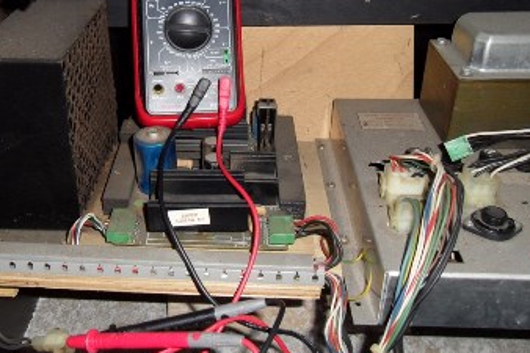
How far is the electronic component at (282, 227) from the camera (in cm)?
44.2
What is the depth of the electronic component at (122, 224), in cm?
44.4
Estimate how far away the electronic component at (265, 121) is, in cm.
54.8
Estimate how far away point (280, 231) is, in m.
0.436
